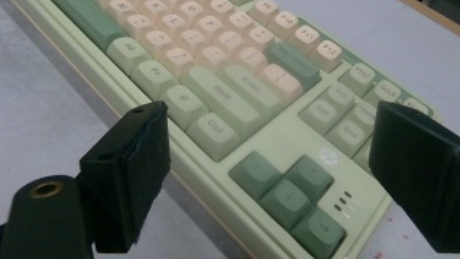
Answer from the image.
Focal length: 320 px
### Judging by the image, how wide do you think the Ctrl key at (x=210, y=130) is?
2.1 cm

